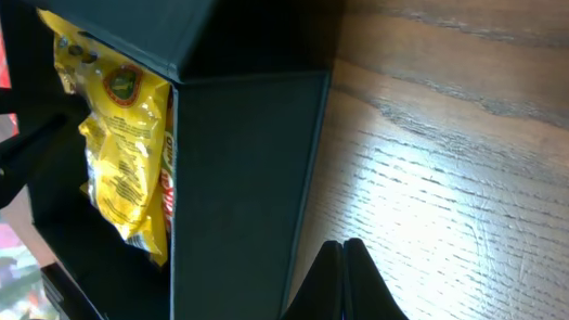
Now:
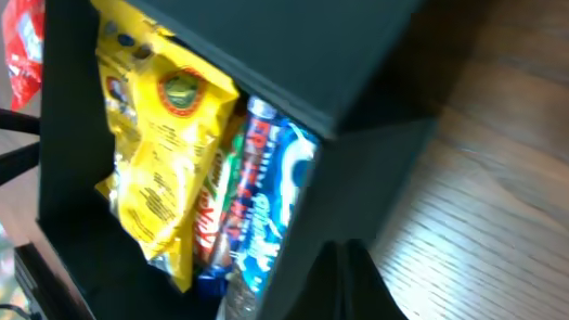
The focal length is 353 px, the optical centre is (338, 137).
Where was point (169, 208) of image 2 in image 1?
[135, 190]
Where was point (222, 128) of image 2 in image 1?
[163, 111]
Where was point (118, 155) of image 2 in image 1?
[89, 152]
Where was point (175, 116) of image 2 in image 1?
[121, 107]
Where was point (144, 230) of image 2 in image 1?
[118, 214]
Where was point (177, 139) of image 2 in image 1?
[127, 126]
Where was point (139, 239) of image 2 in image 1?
[114, 222]
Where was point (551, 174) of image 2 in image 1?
[421, 99]
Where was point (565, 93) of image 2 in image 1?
[417, 27]
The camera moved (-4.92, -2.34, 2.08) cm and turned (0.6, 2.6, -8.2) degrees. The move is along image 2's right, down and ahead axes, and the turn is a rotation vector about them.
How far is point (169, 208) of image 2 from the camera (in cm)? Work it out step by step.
In image 1: (135, 190)
Lens distortion: small
With the camera's turn undone = (135, 190) rotated by (-0.6, -2.6, 8.2) degrees = (107, 164)
Parallax in x = 107 - 169 = -62 px
Pixels from centre = 107 - 338 = -231 px
Depth = (focal length * move right - pixels from centre * move ahead) / parallax = (353 * (-4.92) - (-231) * 2.08) / (-62) = (-1736.76 - (-480.48)) / (-62) = -1256.28 / (-62) = 20.3 cm
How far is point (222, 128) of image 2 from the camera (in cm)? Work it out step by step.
In image 1: (163, 111)
Lens distortion: small
With the camera's turn undone = (163, 111) rotated by (-0.6, -2.6, 8.2) degrees = (148, 88)
Parallax in x = 148 - 222 = -74 px
Pixels from centre = 148 - 338 = -190 px
Depth = (focal length * move right - pixels from centre * move ahead) / parallax = (353 * (-4.92) - (-190) * 2.08) / (-74) = (-1736.76 - (-395.2)) / (-74) = -1341.56 / (-74) = 18.1 cm
